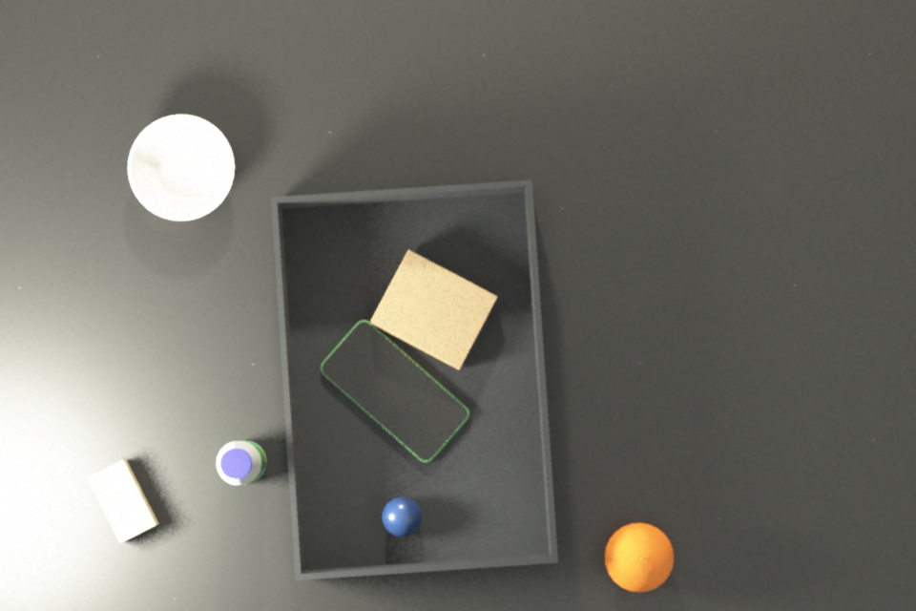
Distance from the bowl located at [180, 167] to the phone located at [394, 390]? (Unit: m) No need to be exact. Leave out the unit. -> 0.3
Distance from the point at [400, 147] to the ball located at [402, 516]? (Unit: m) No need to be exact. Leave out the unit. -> 0.4
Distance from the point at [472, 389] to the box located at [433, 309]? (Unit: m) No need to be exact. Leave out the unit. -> 0.1
